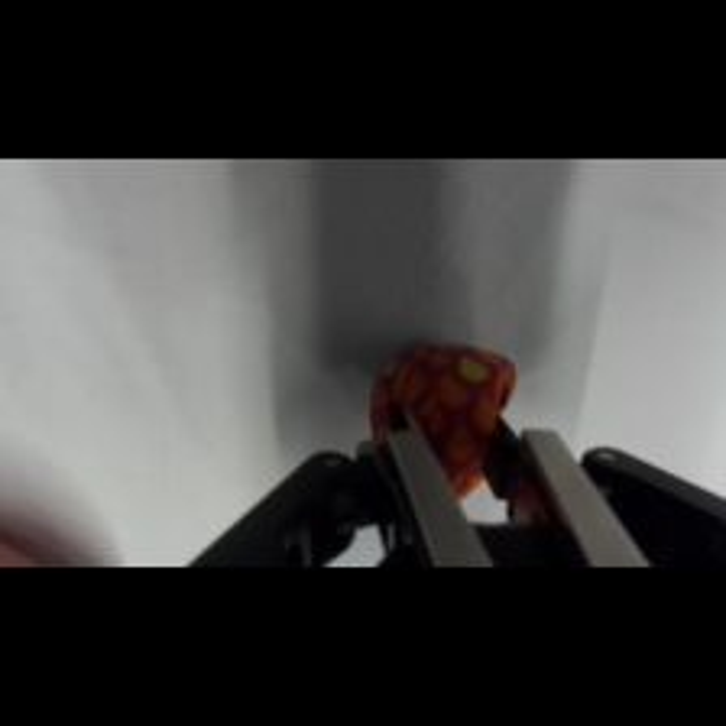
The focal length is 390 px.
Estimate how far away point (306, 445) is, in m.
0.176
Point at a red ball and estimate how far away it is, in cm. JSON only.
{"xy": [445, 409], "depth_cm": 12.6}
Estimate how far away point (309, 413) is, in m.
0.171
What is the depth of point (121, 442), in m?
0.170
